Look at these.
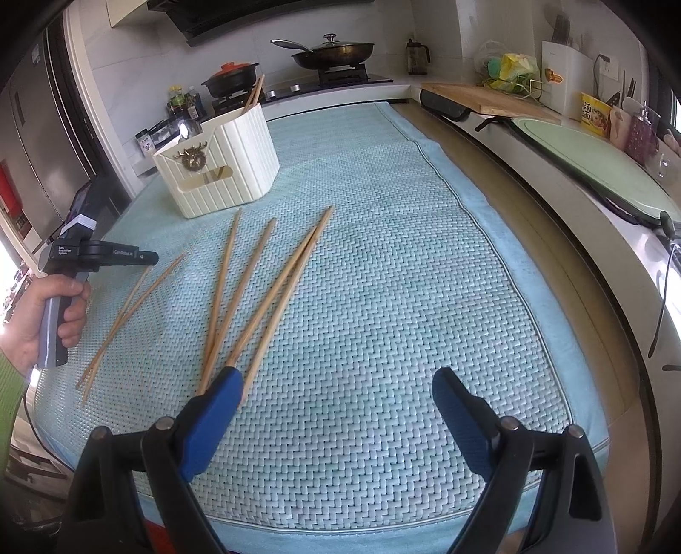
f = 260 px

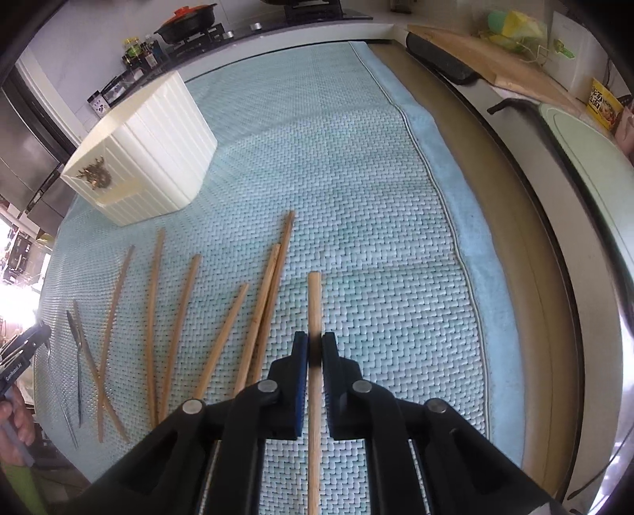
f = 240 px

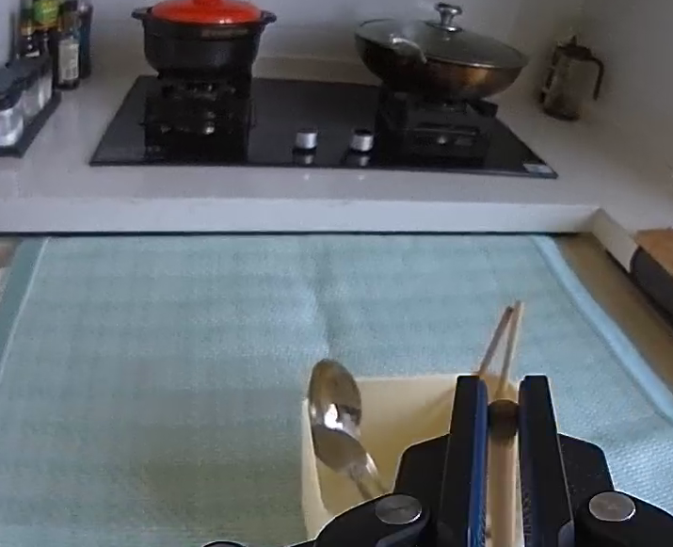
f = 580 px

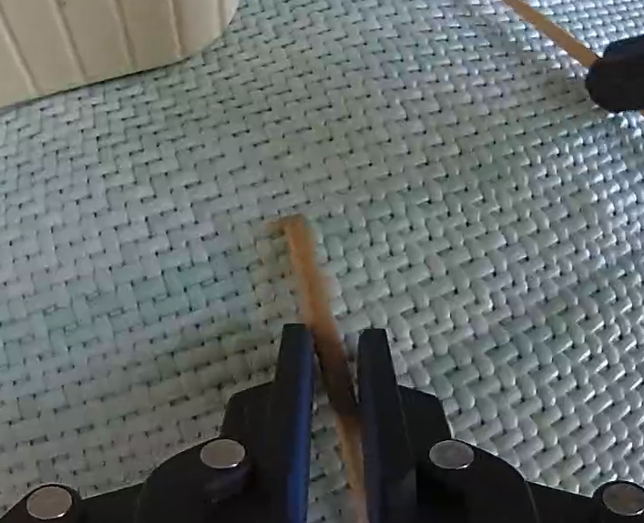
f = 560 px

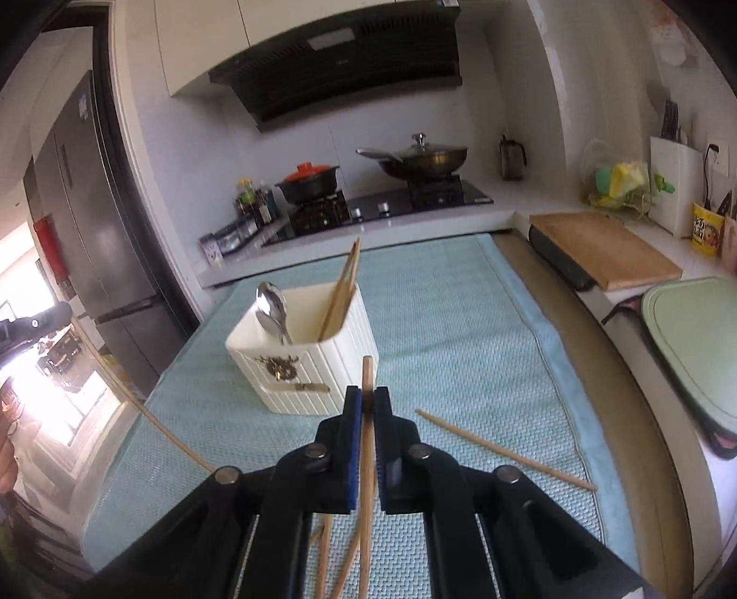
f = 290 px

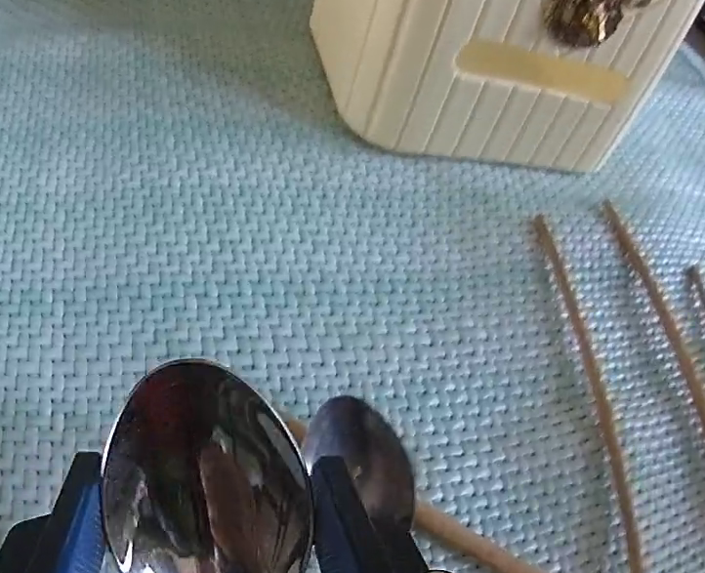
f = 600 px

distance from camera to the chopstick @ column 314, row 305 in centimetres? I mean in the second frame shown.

The camera is 13.3cm from the chopstick @ column 314, row 305.

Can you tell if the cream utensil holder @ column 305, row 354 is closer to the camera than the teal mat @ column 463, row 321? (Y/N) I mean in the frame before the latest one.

Y.

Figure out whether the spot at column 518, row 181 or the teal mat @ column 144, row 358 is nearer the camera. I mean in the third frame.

The teal mat @ column 144, row 358, it seems.

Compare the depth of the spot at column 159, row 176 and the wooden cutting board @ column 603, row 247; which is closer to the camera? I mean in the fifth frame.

The wooden cutting board @ column 603, row 247, by the look of it.

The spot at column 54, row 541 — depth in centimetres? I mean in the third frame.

The spot at column 54, row 541 sits about 40.2cm away.

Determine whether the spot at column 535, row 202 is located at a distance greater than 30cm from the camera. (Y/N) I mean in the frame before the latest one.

Y.

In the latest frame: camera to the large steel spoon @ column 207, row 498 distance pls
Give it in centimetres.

10.1cm or so.

